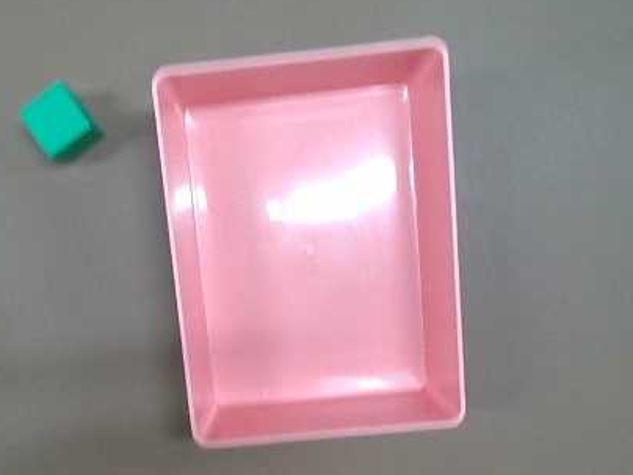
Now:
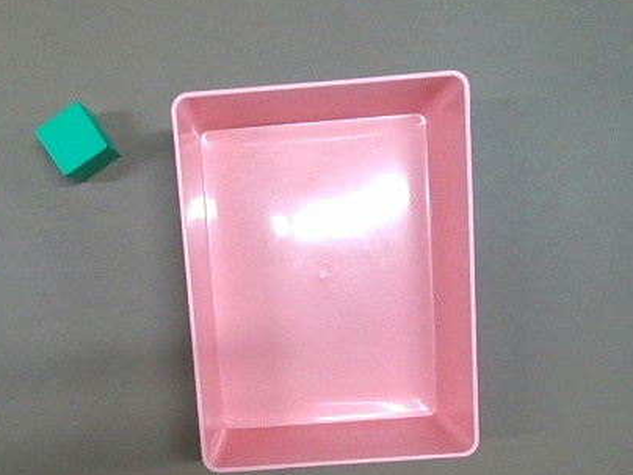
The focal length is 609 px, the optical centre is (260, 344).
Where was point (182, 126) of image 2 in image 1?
[163, 103]
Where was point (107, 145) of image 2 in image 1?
[90, 125]
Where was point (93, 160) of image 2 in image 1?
[77, 141]
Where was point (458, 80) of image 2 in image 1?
[437, 50]
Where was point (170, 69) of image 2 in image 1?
[151, 47]
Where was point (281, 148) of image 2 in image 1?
[264, 124]
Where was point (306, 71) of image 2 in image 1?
[287, 46]
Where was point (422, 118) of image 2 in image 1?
[405, 91]
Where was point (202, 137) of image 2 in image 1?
[185, 114]
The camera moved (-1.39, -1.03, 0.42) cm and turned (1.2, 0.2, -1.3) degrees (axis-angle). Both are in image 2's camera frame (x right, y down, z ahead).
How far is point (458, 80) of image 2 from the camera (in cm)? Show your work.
In image 1: (437, 50)
Lens distortion: small
Corrected for the turn = (437, 50) rotated by (-1.2, -0.2, 1.3) degrees = (439, 70)
Parallax in x = 439 - 458 = -19 px
Pixels from centre = 439 - 260 = 179 px
Depth = (focal length * move right - pixels from centre * move ahead) / parallax = (609 * (-1.39) - 179 * 0.42) / (-19) = (-846.51 - 75.18) / (-19) = -921.69 / (-19) = 48.5 cm
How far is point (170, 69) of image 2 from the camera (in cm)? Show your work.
In image 1: (151, 47)
Lens distortion: small
Corrected for the turn = (151, 47) rotated by (-1.2, -0.2, 1.3) degrees = (156, 60)
Parallax in x = 156 - 170 = -14 px
Pixels from centre = 156 - 260 = -104 px
Depth = (focal length * move right - pixels from centre * move ahead) / parallax = (609 * (-1.39) - (-104) * 0.42) / (-14) = (-846.51 - (-43.68)) / (-14) = -802.83 / (-14) = 57.3 cm
